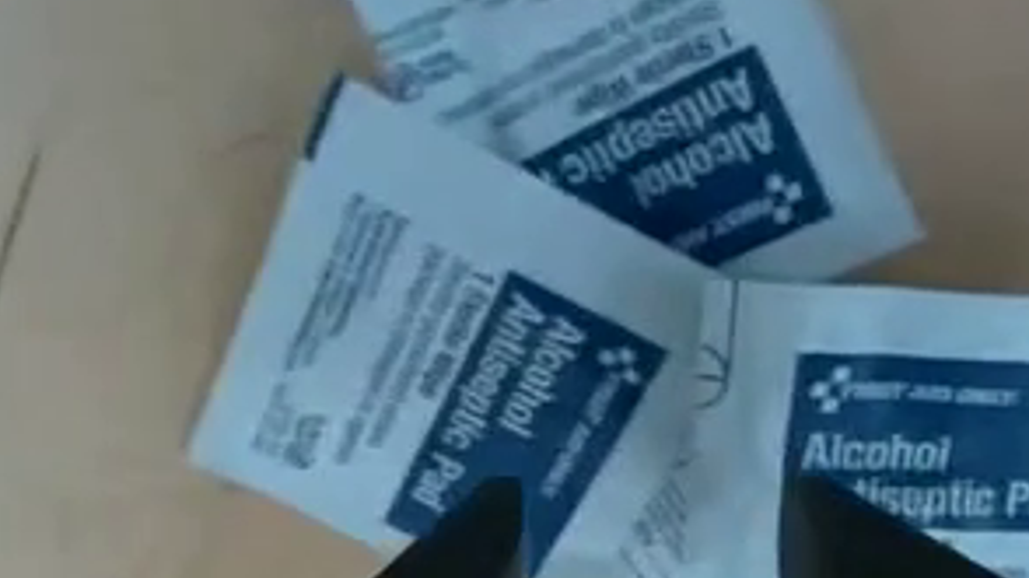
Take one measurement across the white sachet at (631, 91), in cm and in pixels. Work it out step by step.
Real span ≈ 3.4 cm
Edge pixels: (501, 153), (818, 5)
Span in the image = √((818 - 501)² + (153 - 5)²) = 350 px
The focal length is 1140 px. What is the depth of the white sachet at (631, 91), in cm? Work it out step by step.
Depth = focal length · real span / span in the image = 1140 · 3.4 / 350 = 11.1 cm
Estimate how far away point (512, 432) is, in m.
0.124
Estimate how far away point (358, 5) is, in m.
0.114
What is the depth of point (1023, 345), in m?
0.112
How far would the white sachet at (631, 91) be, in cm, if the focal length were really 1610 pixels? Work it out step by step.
Depth = focal length · real span / span in the image = 1610 · 3.4 / 350 = 15.6 cm
